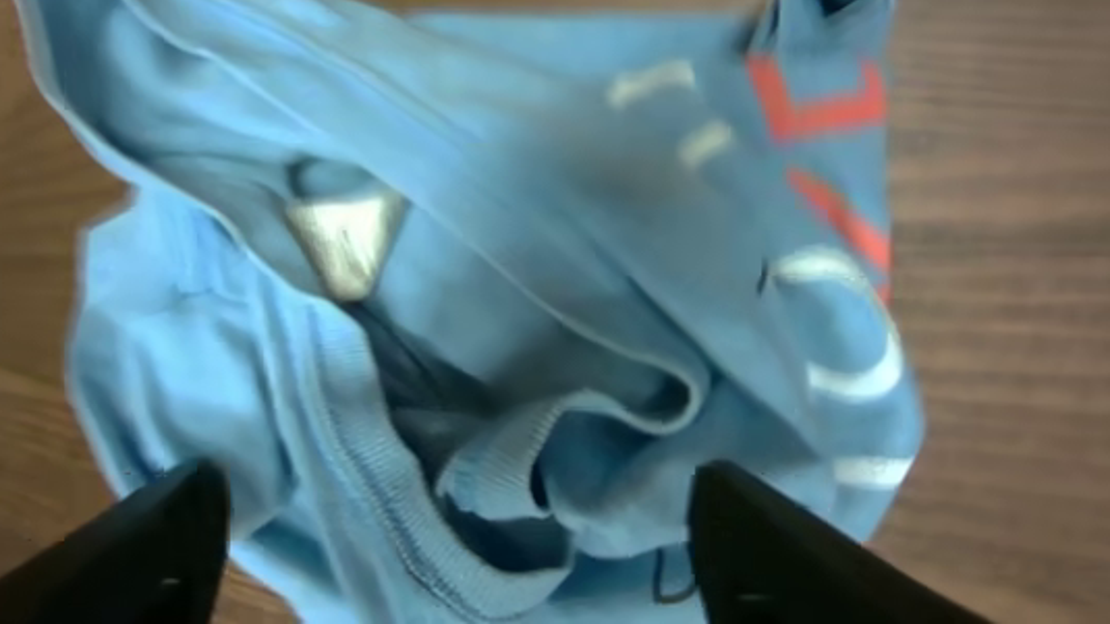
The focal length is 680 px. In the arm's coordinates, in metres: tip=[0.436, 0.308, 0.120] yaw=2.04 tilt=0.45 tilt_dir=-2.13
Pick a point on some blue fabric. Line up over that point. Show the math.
Blue fabric: at (613, 326)
Spot straight below the gripper: (529, 374)
Offset right in the picture ≈ 0.020 m
Offset up in the picture ≈ 0.016 m
Picture right, in the arm's axes = (cos(yaw), sin(yaw)) = (cos(2.04), sin(2.04)) = (-0.452, 0.892)
Picture up, in the arm's axes = (-sin(yaw), cos(yaw)) = (-0.892, -0.452)
Move = offset right × picture right + offset up × picture up = 0.020 × (-0.452, 0.892) + 0.016 × (-0.892, -0.452) = (-0.023, 0.011) m
Goal = tip + move = (0.436, 0.308) + (-0.023, 0.011) = (0.413, 0.319) m
Length of the move = √((-0.023)² + 0.011²) = 0.025 m
Lined up before the move (within 0.02 m)? 0.025 ≥ 0.02, so no
